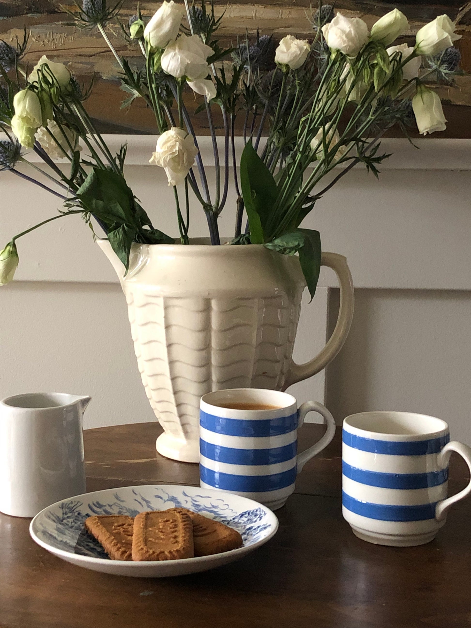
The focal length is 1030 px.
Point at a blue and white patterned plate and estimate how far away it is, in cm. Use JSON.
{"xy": [140, 499], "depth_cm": 82.7}
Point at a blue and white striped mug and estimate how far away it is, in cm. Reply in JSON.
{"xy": [255, 442], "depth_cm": 82.1}
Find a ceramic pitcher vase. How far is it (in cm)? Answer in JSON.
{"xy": [216, 325], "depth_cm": 93.1}
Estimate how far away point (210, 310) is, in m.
0.93
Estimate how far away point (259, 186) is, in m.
0.94
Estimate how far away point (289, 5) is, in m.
1.27
